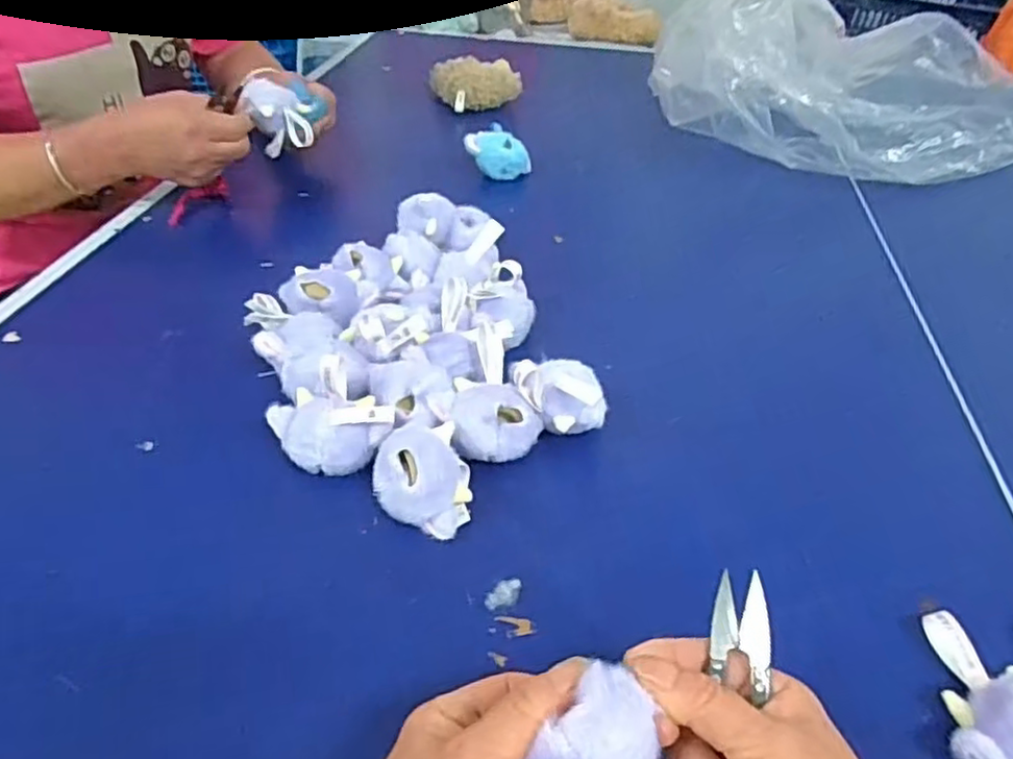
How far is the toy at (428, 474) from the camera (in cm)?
42.7
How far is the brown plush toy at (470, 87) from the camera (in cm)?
98.0
